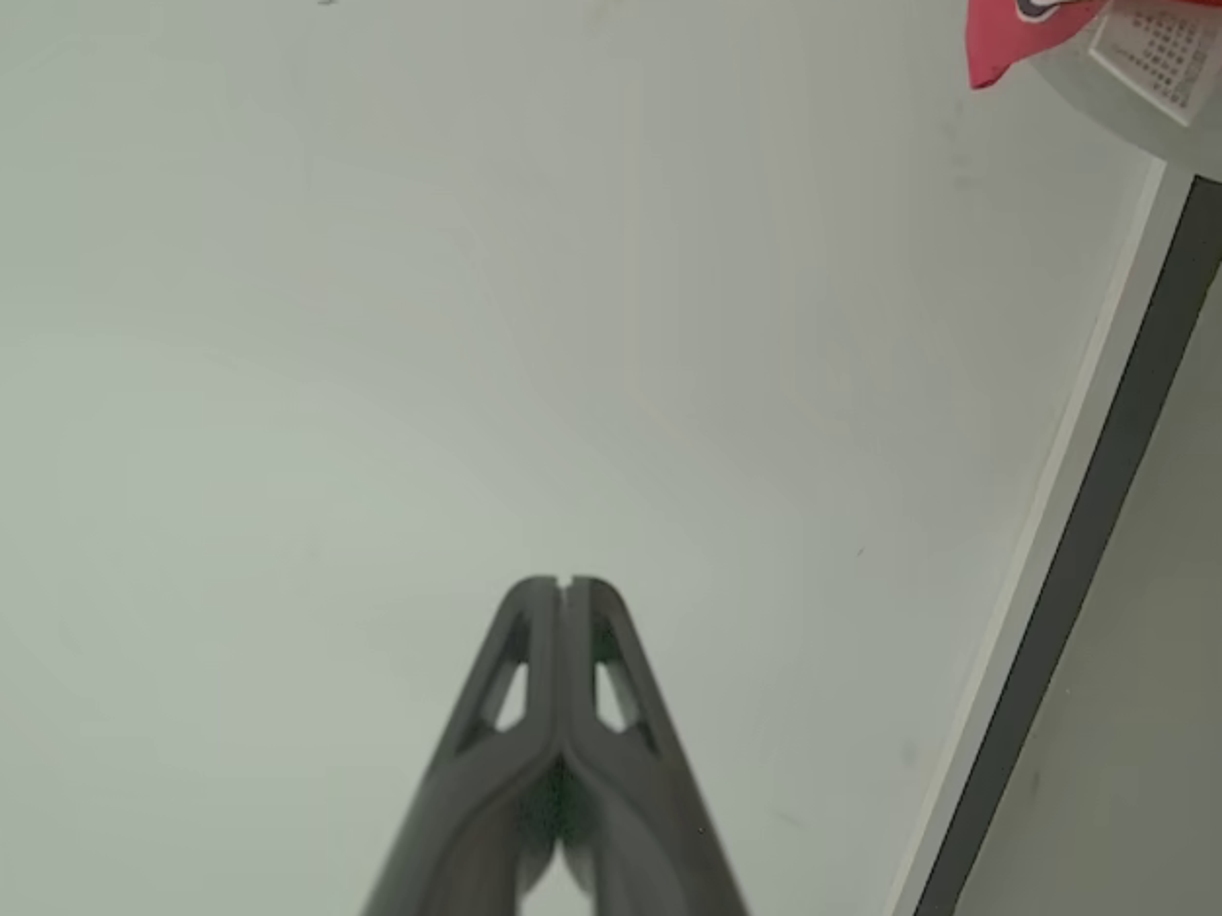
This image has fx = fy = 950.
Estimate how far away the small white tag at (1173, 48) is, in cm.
18.9
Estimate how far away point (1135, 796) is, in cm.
68.9
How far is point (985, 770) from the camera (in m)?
0.81
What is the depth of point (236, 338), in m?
0.61
